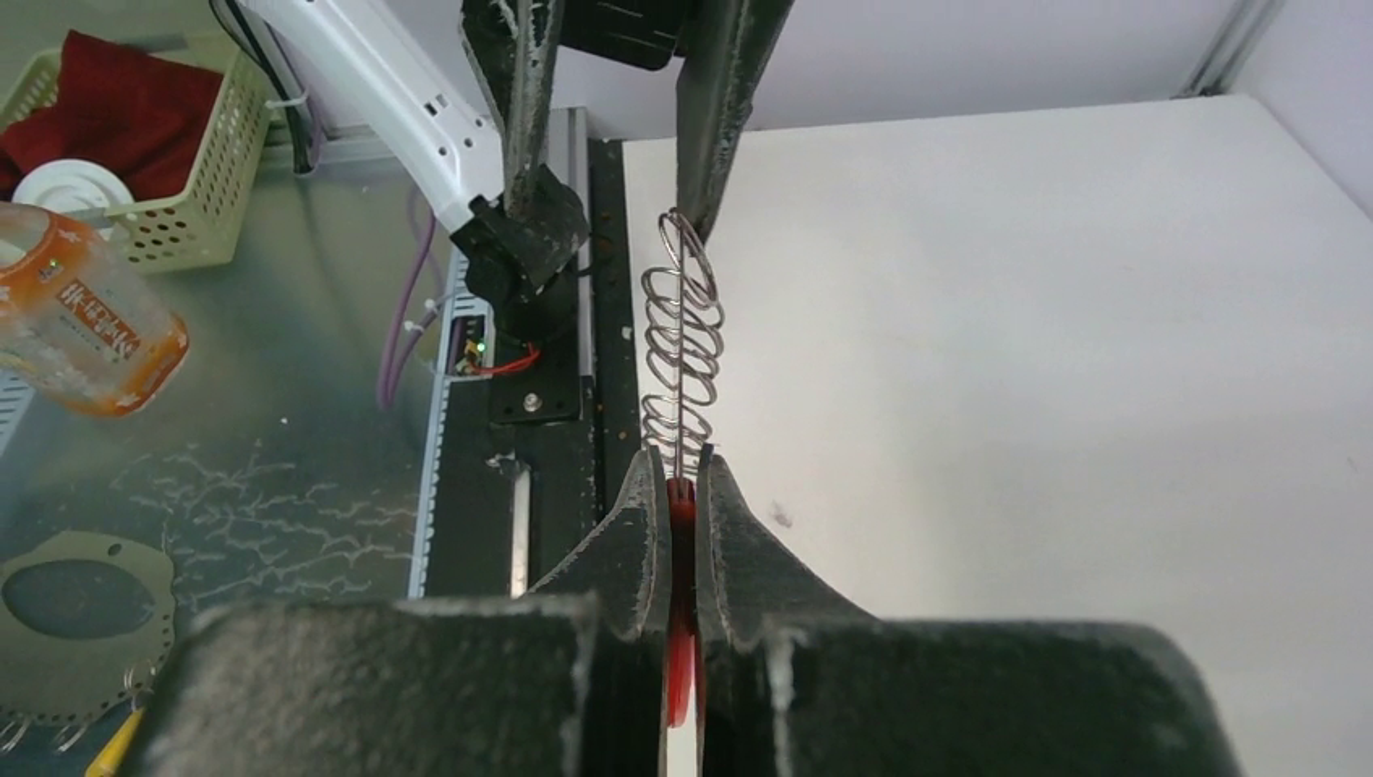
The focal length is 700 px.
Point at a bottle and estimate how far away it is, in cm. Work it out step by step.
Pixel: (93, 339)
Opposite edges: (30, 384), (111, 247)
Span in pixels = sqrt((111 - 30)^2 + (384 - 247)^2) = 159 px
Real span ≈ 11.3 cm
Distance from the camera = focal length * real span / span in pixels = 700 * 11.3 / 159 = 49.7 cm
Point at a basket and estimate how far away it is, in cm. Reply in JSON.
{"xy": [178, 230], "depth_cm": 60.8}
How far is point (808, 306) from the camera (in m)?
0.61
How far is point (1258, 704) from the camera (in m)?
0.42
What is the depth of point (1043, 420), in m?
0.54
